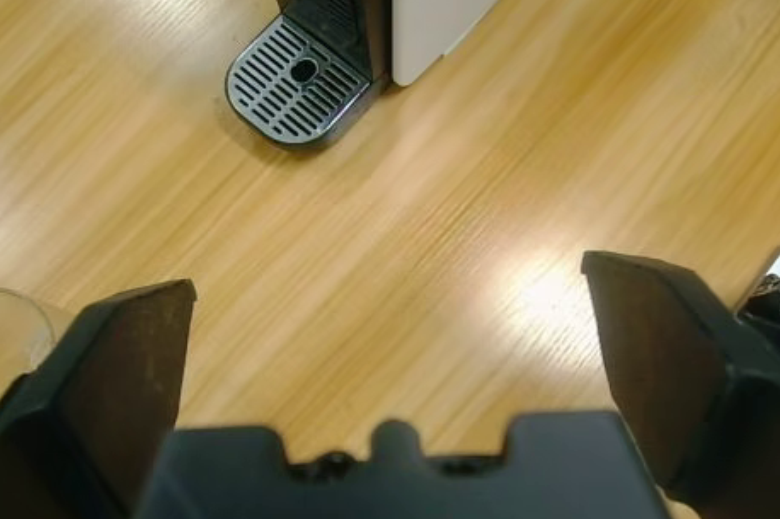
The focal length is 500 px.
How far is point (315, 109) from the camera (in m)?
0.340
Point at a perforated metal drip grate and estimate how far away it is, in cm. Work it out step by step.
Pixel: (293, 89)
Opposite edges: (246, 50), (336, 123)
Apparent span = sqrt((336 - 246)**2 + (123 - 50)**2) = 116 px
Actual span ~ 8.2 cm
Depth = focal length * actual span / apparent span = 500 * 8.2 / 116 = 35.3 cm
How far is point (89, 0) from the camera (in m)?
0.382
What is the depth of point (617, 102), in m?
0.366
